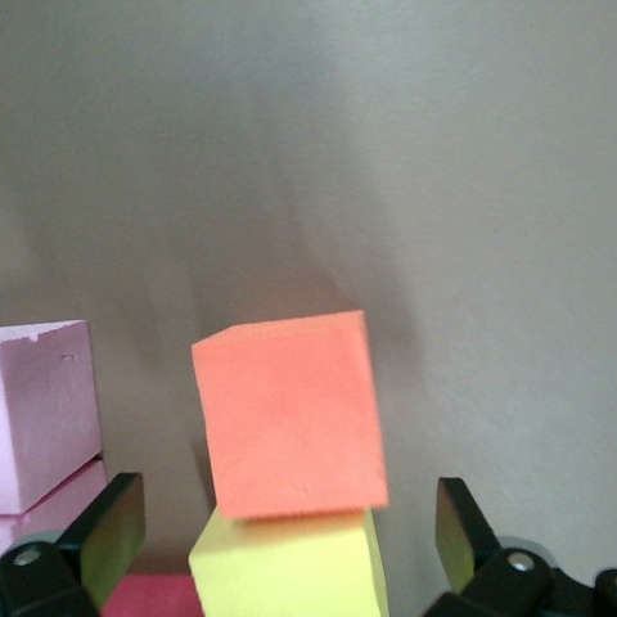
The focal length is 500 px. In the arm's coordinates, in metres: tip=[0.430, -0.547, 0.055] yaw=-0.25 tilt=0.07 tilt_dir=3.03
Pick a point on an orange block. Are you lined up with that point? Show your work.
Orange block: pixel (286, 386)
Where the gripper would land: (291, 502)
Error right in the image ≈ 0.001 m
Error up in the image ≈ 0.041 m
Image right, in the arm's axes = (cos(yaw), sin(yaw)) = (cos(-0.25), sin(-0.25)) = (0.969, -0.247)
Image up, in the arm's axes = (-sin(yaw), cos(yaw)) = (0.247, 0.969)
Move = error right × image right + error up × image up = 0.001 × (0.969, -0.247) + 0.041 × (0.247, 0.969) = (0.011, 0.039) m
New position = tip + move = (0.430, -0.547) + (0.011, 0.039) = (0.441, -0.508) m
Length of the move = √(0.011² + 0.039²) = 0.041 m
Lined up (within 0.02 m)? 0.041 ≥ 0.02, so no
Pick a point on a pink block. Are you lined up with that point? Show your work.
Pink block: pixel (3, 417)
Where the gripper would land: (291, 502)
Error right in the image ≈ -0.102 m
Error up in the image ≈ 0.028 m
Image right, in the arm's axes = (cos(yaw), sin(yaw)) = (cos(-0.25), sin(-0.25)) = (0.969, -0.247)
Image up, in the arm's axes = (-sin(yaw), cos(yaw)) = (0.247, 0.969)
Move = error right × image right + error up × image up = -0.102 × (0.969, -0.247) + 0.028 × (0.247, 0.969) = (-0.092, 0.052) m
New position = tip + move = (0.430, -0.547) + (-0.092, 0.052) = (0.338, -0.495) m
Length of the move = √((-0.092)² + 0.052²) = 0.106 m
Lined up (within 0.02 m)? 0.106 ≥ 0.02, so no
